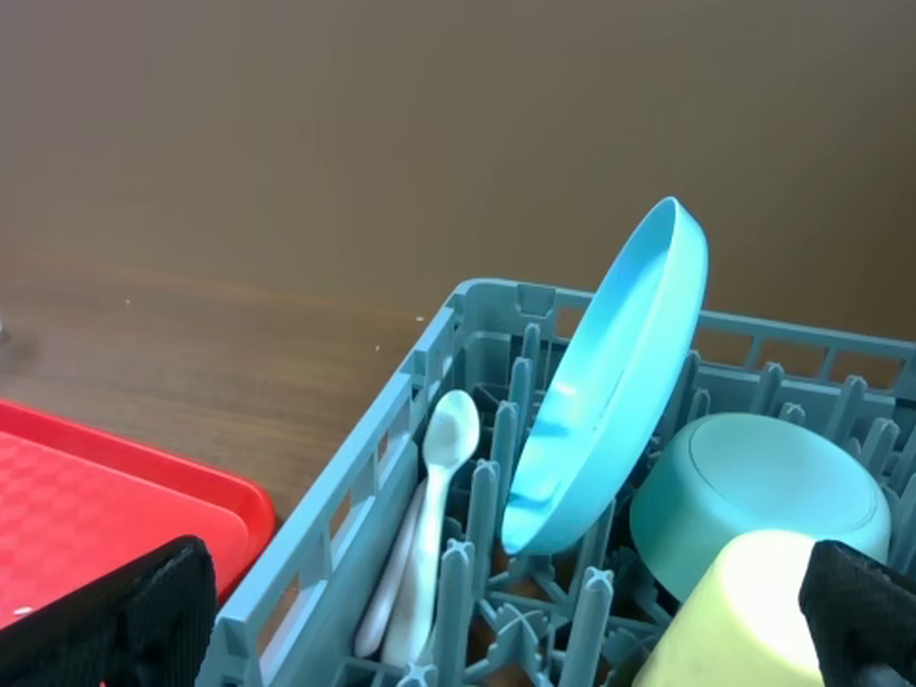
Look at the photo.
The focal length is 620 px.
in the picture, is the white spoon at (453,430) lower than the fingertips No.
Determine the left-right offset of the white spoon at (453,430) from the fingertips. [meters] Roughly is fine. It's 0.03 m to the left.
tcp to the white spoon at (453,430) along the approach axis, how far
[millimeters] The white spoon at (453,430): 238 mm.
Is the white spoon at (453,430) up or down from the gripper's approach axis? Shift down.
